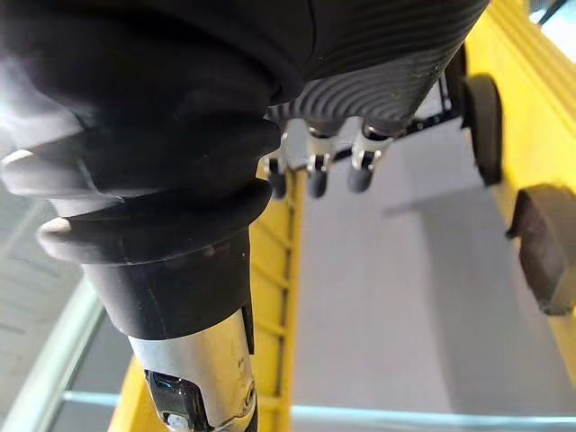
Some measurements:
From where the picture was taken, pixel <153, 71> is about 4.1 centimetres away.
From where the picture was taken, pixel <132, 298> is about 6.4 centimetres away.
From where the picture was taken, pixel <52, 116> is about 4.2 centimetres away.
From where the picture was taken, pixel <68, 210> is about 5.7 centimetres away.
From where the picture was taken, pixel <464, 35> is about 6.9 centimetres away.
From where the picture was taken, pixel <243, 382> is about 8.8 centimetres away.
